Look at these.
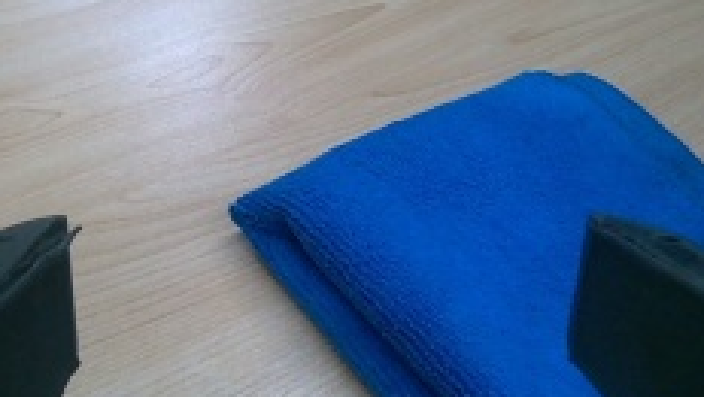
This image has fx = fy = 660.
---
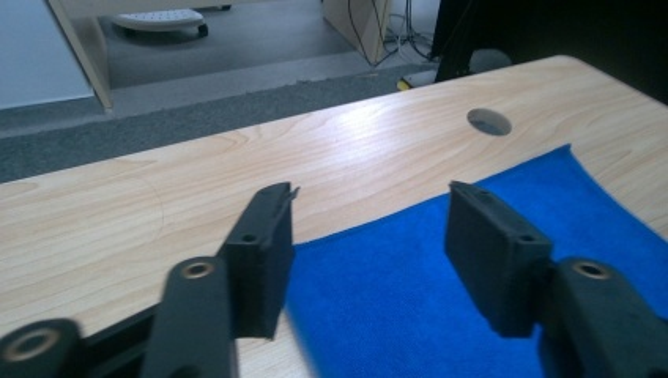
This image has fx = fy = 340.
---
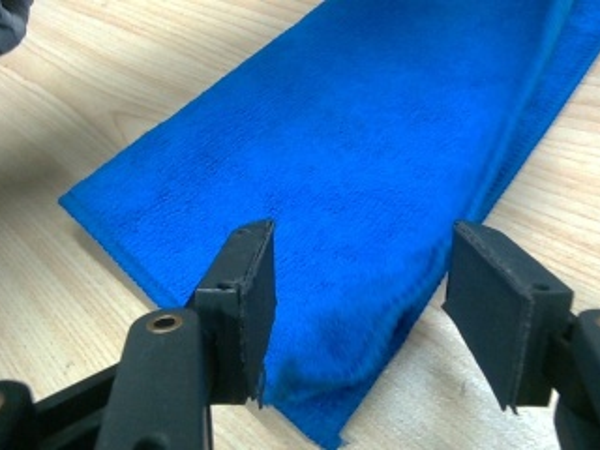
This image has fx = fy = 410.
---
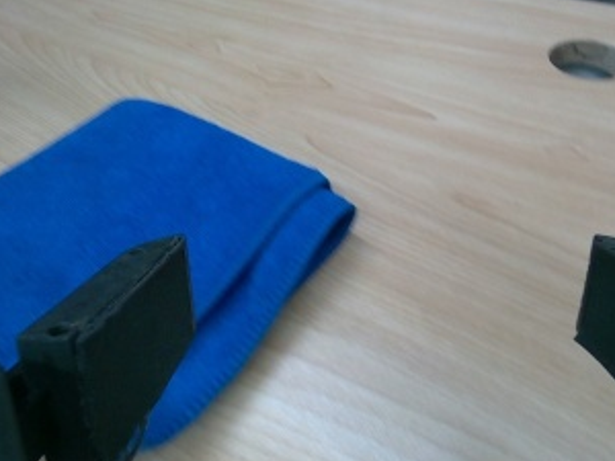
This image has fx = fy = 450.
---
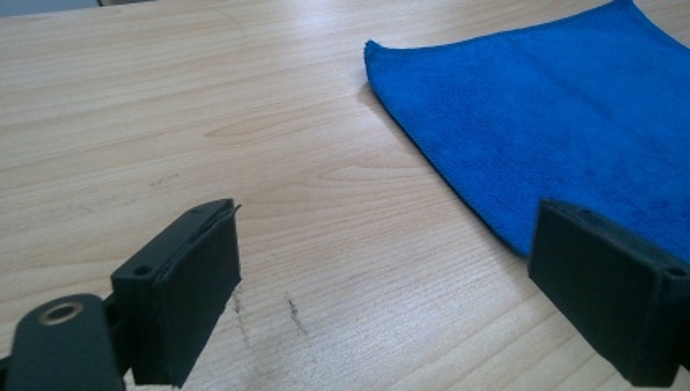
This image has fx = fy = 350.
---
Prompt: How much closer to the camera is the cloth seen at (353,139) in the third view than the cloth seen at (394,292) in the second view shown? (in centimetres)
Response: 5 cm

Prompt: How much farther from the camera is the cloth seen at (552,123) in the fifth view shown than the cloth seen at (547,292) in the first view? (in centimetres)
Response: 3 cm

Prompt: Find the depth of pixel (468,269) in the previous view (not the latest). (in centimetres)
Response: 19 cm

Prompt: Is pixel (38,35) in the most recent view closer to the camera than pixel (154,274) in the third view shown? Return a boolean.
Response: false

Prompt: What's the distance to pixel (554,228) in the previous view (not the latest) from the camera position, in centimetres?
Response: 19 cm

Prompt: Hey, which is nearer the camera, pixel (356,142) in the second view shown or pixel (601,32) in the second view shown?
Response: pixel (356,142) in the second view shown

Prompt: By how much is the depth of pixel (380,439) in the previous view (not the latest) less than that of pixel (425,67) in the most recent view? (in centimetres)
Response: 11 cm

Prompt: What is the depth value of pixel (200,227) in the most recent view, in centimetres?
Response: 8 cm

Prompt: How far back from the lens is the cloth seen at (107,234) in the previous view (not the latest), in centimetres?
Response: 21 cm

